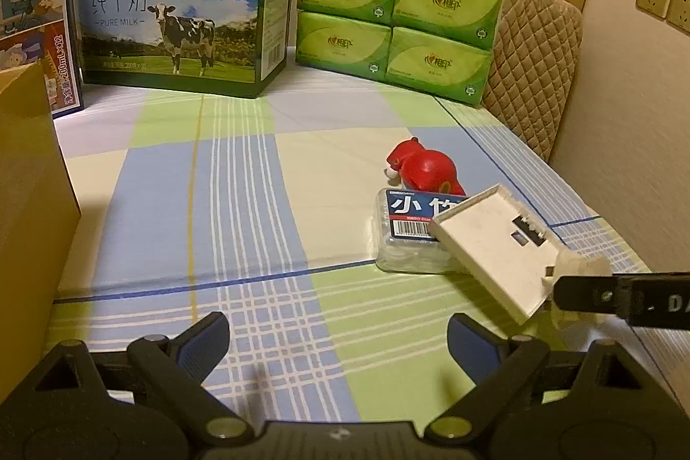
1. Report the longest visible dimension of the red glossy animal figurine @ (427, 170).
approx. 6.4 centimeters
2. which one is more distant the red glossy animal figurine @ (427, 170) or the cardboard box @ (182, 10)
the cardboard box
